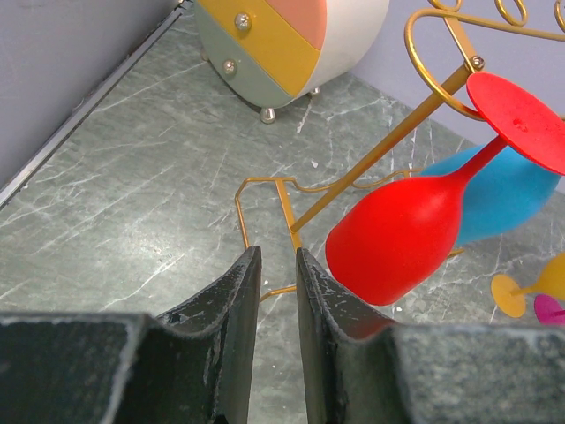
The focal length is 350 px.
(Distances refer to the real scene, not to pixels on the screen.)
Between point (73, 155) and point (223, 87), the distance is 25.6 cm.
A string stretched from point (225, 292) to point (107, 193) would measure 38.9 cm.
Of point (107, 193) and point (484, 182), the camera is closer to point (484, 182).
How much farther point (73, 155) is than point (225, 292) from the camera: 33.6 cm.
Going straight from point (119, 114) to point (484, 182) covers 45.8 cm.
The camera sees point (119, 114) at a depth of 48.4 cm.
